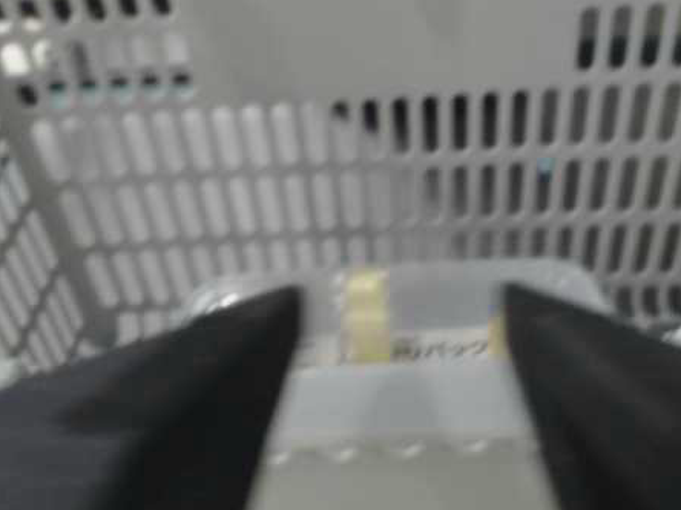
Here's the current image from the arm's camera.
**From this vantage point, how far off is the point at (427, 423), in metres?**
around 0.229 m

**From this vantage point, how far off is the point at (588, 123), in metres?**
around 0.444 m

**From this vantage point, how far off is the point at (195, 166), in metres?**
around 0.464 m

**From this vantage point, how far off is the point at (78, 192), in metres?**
around 0.474 m

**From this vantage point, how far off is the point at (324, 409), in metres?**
around 0.231 m

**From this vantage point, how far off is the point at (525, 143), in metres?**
around 0.451 m

